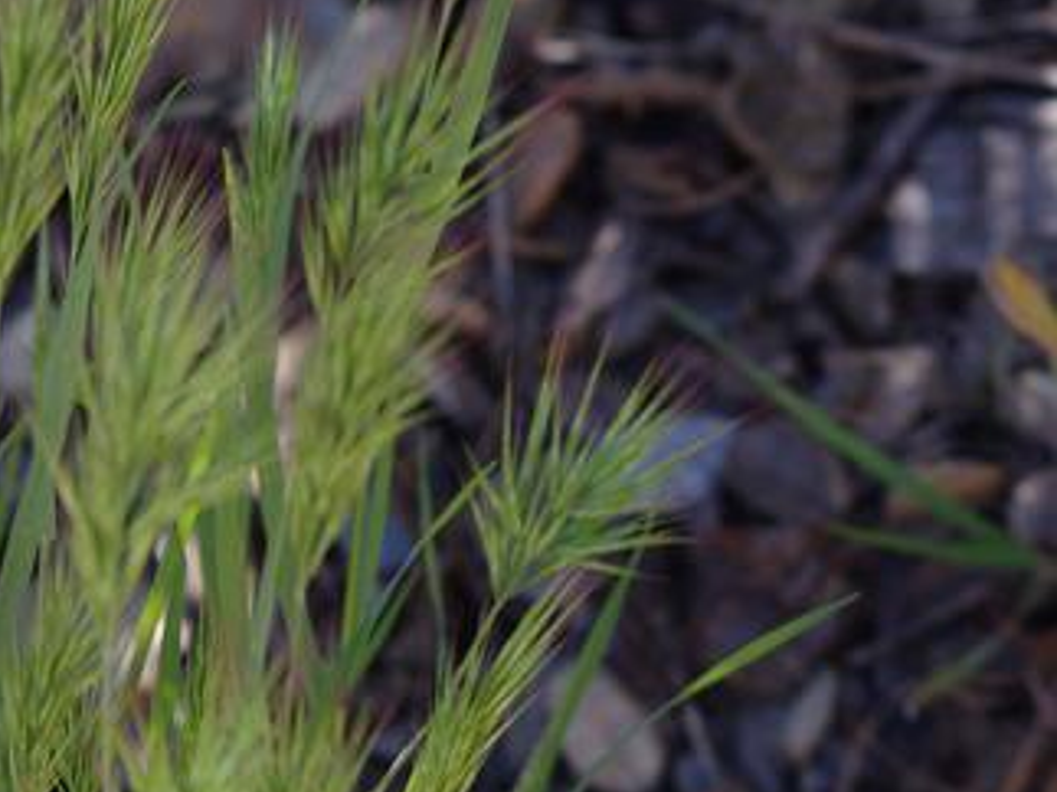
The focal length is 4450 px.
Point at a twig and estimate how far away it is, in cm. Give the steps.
Position in the image: (862, 194)
Edge pixels: (783, 299), (937, 90)
Apparent size = √((937 − 783)² + (299 − 90)²) = 260 px
True size ≈ 5.2 cm
Depth = focal length × true size ÷ apparent size = 4450 × 5.2 ÷ 260 = 89.0 cm
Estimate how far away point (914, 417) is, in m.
0.859
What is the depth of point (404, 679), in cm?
84.6
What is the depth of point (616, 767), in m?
0.839
